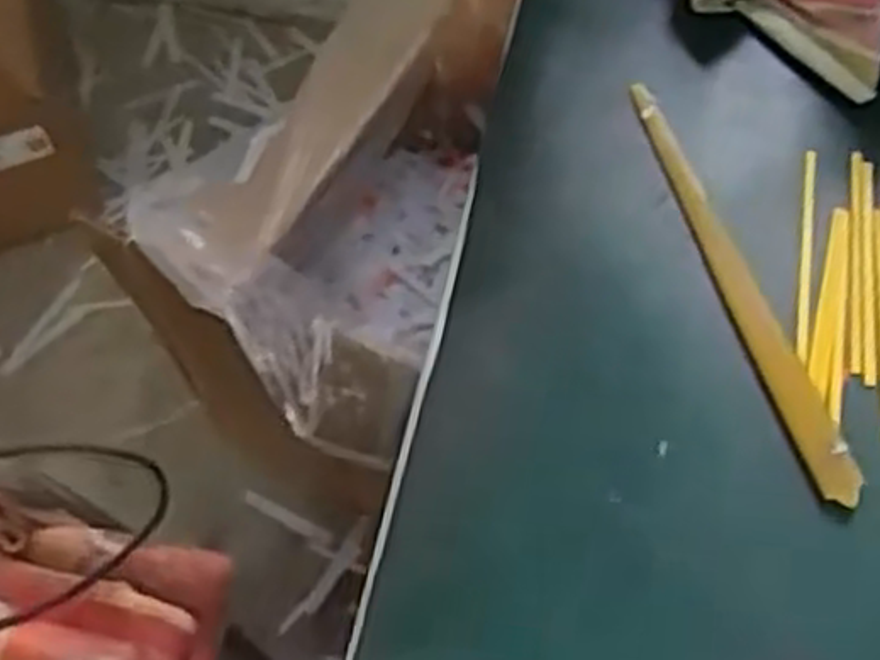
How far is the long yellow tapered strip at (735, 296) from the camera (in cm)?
51.2
